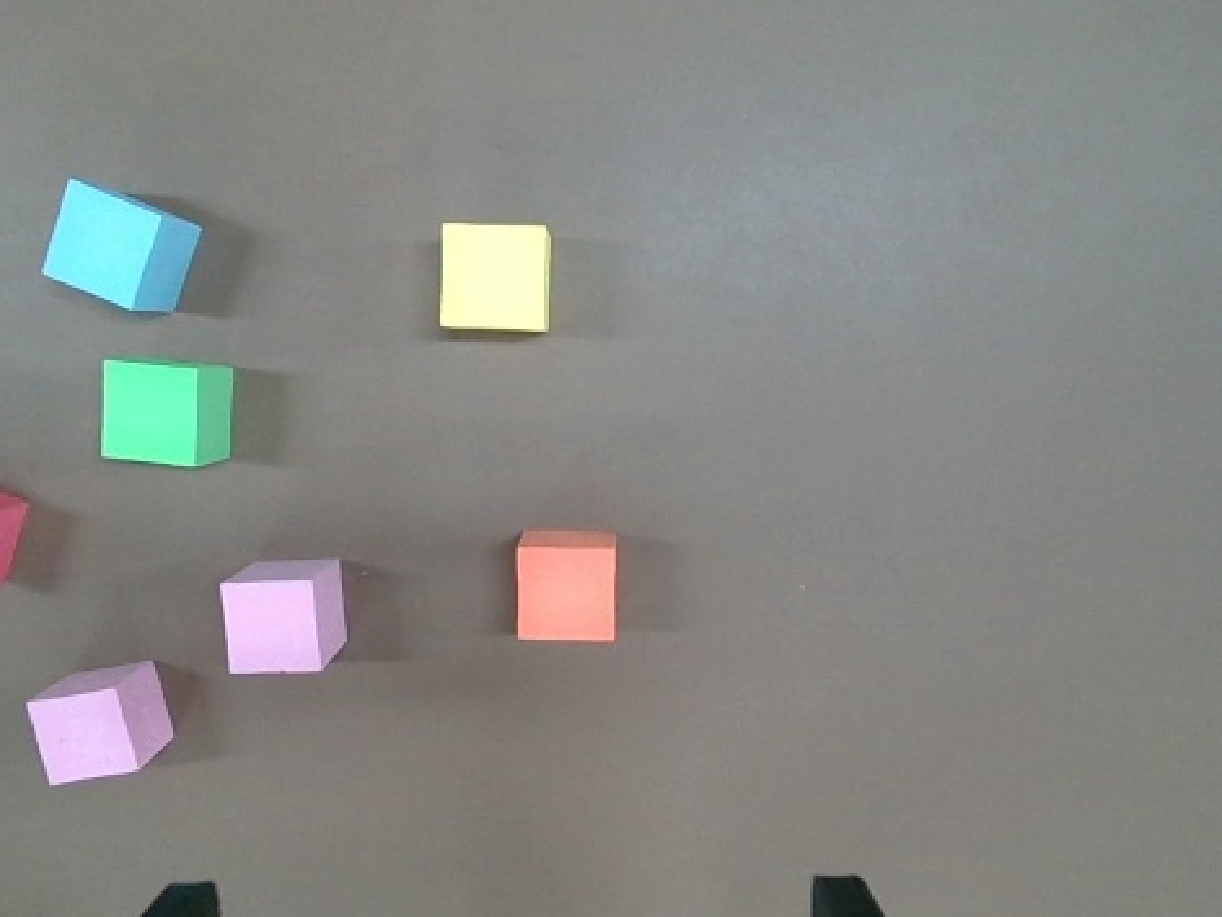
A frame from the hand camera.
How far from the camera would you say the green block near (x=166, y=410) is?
around 612 mm
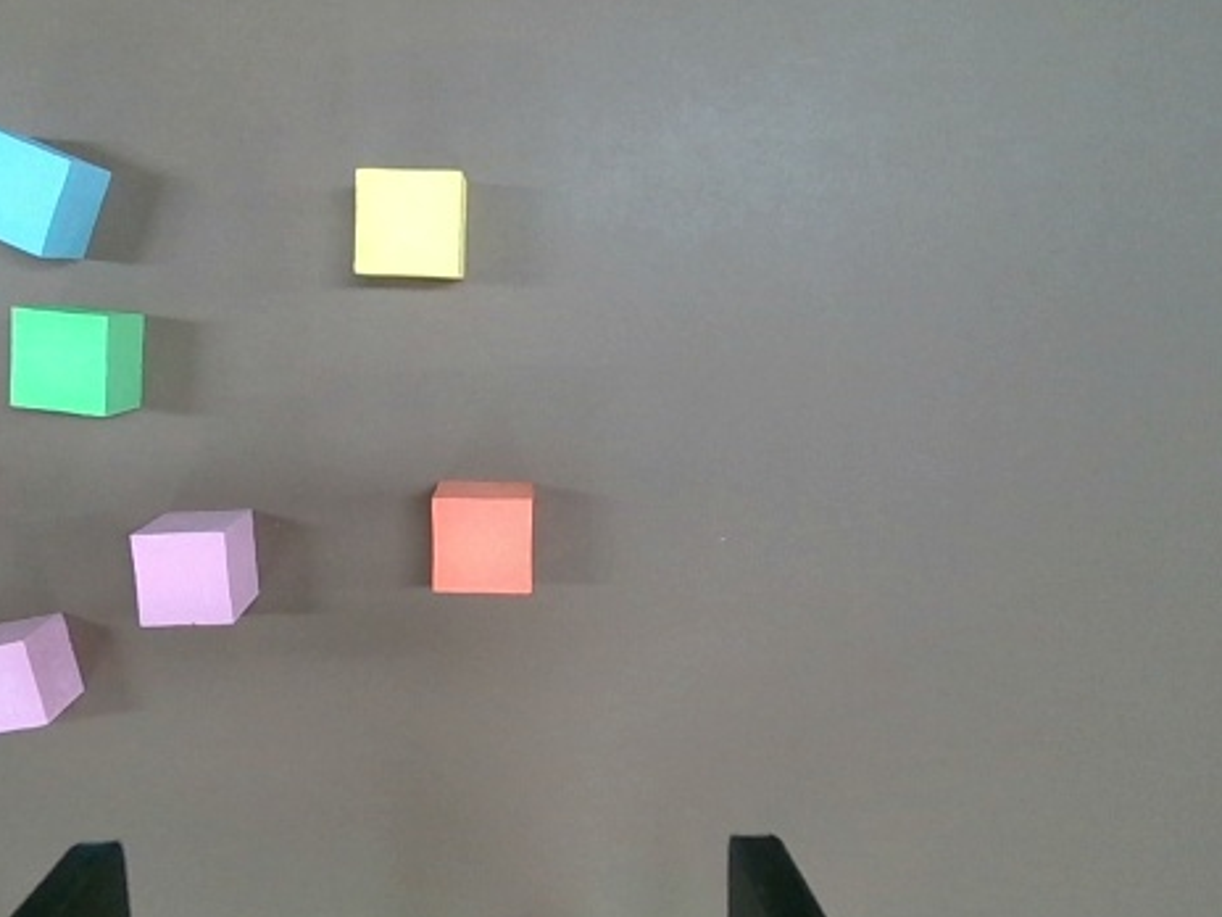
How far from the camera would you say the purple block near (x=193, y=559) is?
around 629 mm
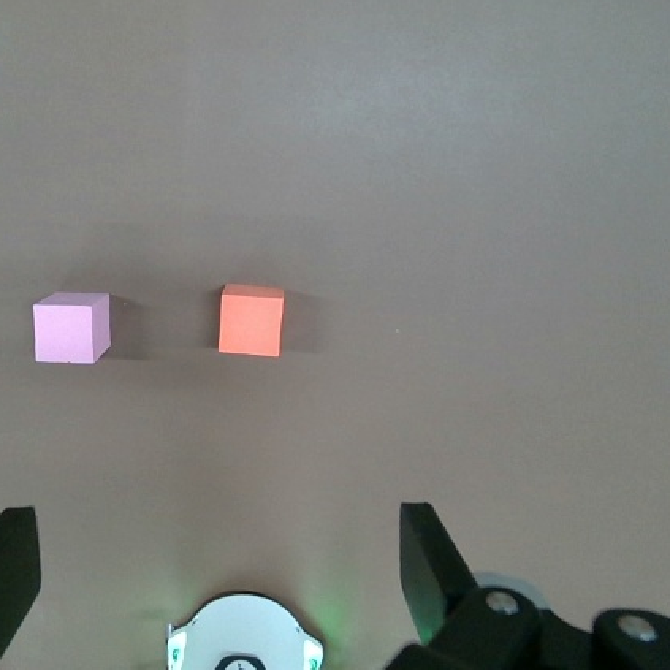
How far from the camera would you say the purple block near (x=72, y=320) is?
around 610 mm
